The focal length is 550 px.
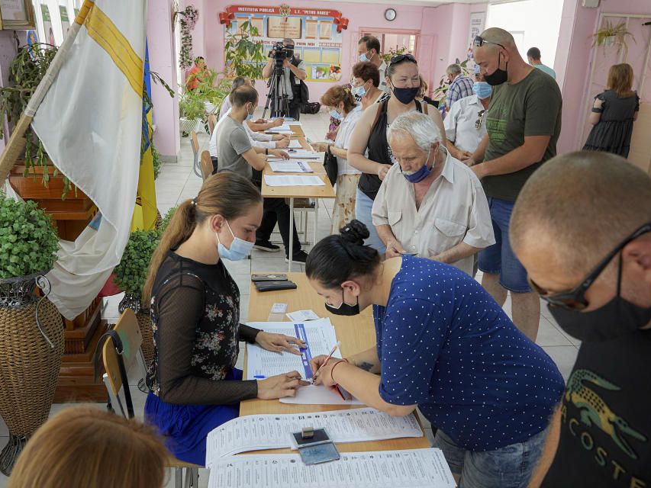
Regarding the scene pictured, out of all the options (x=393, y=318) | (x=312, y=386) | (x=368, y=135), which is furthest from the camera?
(x=368, y=135)

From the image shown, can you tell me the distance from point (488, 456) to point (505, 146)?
193 centimetres

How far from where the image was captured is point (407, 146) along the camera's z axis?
2376 mm

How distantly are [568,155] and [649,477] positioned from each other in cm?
57

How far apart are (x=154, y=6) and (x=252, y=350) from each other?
22.3 feet

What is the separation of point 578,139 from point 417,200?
7.12 meters

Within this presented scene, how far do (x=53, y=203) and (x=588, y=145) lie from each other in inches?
262

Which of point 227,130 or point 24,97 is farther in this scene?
point 227,130

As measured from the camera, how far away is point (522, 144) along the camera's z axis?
9.85 feet

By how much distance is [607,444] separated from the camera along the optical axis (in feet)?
3.31

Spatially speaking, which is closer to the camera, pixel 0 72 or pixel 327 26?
pixel 0 72

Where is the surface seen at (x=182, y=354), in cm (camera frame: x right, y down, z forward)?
(-46, 35, 175)

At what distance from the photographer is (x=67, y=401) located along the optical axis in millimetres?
3035

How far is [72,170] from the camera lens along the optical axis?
264 centimetres

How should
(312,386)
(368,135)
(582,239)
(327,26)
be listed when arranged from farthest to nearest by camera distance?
(327,26), (368,135), (312,386), (582,239)

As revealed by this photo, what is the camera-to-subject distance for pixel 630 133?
6.97 meters

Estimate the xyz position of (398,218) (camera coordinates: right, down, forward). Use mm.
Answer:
(352, -123, 2632)

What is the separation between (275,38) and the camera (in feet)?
52.6

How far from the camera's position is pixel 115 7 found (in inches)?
107

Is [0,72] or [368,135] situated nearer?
[0,72]

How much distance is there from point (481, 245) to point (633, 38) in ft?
24.6

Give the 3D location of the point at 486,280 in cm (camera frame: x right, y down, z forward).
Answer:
(101, 23, 345)

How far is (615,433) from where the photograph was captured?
99 centimetres
